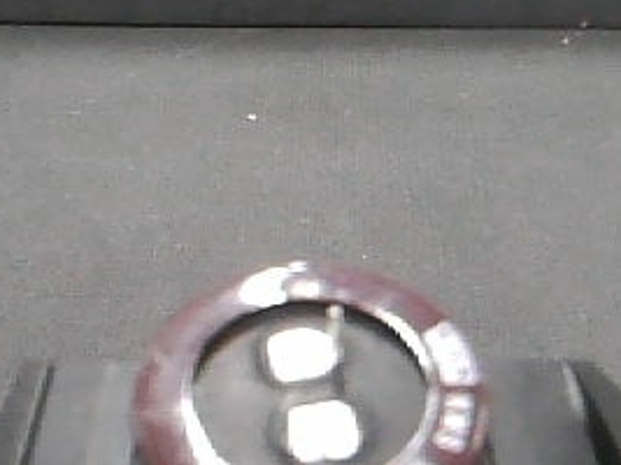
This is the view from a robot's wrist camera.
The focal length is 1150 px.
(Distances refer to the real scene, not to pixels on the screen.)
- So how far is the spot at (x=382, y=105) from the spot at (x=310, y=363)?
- 600 mm.
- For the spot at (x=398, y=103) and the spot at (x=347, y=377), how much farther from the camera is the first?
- 596 mm.
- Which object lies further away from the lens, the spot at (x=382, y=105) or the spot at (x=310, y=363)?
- The spot at (x=382, y=105).
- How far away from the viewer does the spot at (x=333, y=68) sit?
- 731 mm.
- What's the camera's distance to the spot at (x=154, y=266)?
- 563 mm.
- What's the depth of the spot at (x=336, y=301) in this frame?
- 106 mm.
